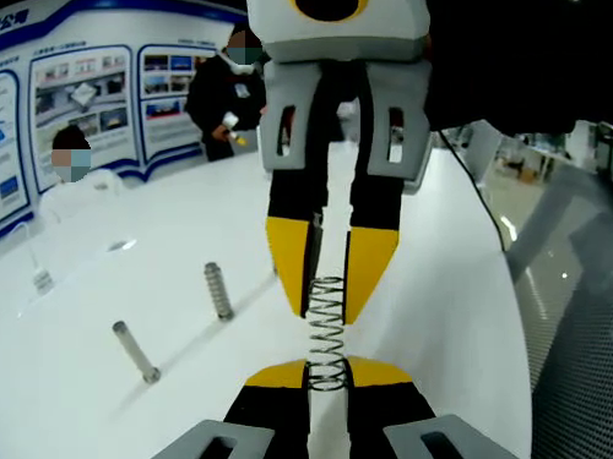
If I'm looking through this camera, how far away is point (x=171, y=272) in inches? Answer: 12.0in
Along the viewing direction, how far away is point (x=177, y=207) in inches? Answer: 22.2in
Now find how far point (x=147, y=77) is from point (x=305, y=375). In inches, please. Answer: 99.1in
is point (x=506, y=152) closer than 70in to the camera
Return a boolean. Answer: false
